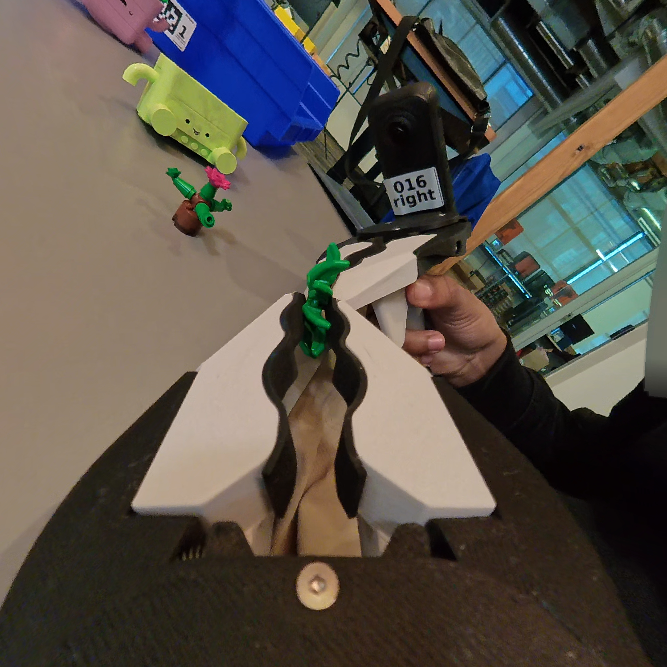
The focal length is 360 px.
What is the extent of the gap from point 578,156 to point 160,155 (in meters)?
2.852

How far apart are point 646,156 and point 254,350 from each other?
18.954 ft

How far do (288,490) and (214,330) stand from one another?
11.2cm

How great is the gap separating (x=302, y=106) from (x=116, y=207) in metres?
0.466

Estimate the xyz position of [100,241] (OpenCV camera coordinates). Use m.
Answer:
(-0.102, -0.040, 0.154)

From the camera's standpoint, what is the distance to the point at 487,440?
78 mm

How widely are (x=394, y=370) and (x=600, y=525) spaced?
9.92 inches

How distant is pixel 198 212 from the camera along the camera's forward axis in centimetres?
19.4

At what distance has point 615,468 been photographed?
0.937 feet

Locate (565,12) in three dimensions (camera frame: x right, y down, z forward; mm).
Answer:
(2429, -3369, 3956)

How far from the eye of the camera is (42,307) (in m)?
0.117

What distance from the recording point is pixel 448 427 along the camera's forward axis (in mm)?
80

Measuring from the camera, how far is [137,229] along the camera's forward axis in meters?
0.178

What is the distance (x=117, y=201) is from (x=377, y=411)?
0.174 metres

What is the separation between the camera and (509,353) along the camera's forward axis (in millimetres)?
311

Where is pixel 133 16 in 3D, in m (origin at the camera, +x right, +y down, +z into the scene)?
(-0.168, -0.263, 0.301)

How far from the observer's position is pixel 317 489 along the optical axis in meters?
0.163

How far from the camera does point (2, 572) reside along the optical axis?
0.074m
